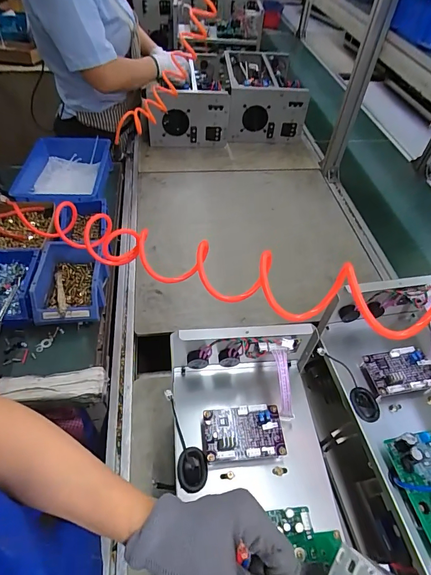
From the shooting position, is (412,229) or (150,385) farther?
(412,229)

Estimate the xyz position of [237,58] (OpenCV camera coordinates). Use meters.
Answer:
(0.083, -0.867, 1.335)

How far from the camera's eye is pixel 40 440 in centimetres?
31.0

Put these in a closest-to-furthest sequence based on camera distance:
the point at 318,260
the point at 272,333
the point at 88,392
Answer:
1. the point at 272,333
2. the point at 88,392
3. the point at 318,260

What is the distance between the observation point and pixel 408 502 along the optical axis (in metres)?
0.402

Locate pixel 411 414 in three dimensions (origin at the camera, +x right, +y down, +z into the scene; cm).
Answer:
(27.2, 17.6, 48.8)

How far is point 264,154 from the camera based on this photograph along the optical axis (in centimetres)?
120.0

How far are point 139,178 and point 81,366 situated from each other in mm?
660

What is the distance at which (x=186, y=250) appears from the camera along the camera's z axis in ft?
2.967

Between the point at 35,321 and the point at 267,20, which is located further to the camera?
the point at 267,20

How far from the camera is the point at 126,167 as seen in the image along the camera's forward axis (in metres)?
1.136

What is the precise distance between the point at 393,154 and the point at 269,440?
48.08 inches

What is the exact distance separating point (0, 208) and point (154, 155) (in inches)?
20.75

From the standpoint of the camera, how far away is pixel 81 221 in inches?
33.90

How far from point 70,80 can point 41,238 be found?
55.0 cm

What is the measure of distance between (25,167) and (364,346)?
1008mm

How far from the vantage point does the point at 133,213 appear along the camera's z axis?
3.229 feet

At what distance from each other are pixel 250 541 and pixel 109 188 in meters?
0.938

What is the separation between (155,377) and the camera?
26.70 inches

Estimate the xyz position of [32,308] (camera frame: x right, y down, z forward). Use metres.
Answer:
(-0.344, 0.039, 0.663)

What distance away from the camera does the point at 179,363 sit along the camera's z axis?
0.477 meters

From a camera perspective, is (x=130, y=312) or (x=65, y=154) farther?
(x=65, y=154)

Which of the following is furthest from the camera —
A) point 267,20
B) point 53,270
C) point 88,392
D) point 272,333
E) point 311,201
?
point 267,20
